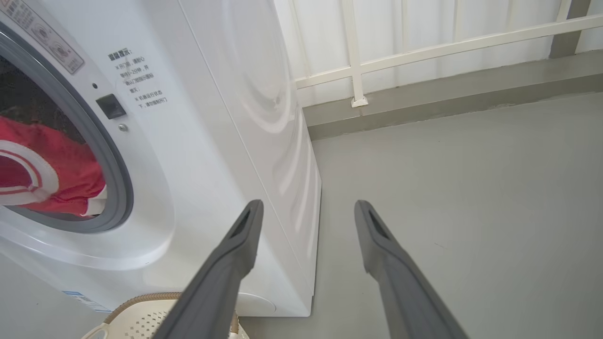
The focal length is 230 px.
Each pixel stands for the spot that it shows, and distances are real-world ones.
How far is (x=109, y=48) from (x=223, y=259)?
0.658 ft

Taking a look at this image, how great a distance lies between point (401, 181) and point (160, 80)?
2.234 feet

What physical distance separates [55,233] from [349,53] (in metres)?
1.05

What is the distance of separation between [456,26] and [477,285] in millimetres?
968

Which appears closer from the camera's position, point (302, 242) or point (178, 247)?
point (178, 247)

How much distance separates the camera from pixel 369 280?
1.632ft

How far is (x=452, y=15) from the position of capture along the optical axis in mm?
861

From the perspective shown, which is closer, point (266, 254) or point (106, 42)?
point (106, 42)

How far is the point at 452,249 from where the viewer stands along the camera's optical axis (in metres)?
0.50

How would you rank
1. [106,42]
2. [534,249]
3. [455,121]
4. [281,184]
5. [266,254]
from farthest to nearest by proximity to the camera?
1. [455,121]
2. [534,249]
3. [281,184]
4. [266,254]
5. [106,42]

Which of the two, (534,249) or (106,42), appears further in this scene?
(534,249)

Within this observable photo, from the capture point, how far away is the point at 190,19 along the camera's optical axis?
0.20 m

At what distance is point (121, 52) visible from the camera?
171 millimetres

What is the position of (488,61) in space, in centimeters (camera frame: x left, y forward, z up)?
(-85.4, 101.6, 57.5)

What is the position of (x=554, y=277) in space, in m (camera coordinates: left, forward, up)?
(-0.466, 0.399, -0.164)

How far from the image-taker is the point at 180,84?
186 millimetres

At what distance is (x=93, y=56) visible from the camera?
175 mm

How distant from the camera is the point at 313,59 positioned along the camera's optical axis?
39.59 inches

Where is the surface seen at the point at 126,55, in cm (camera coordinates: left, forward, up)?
(13.3, 17.2, 10.1)

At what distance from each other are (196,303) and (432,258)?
0.55m

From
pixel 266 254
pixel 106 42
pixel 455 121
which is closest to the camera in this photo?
pixel 106 42

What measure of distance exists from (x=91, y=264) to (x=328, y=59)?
3.420ft

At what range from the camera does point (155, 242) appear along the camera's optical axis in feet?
1.17
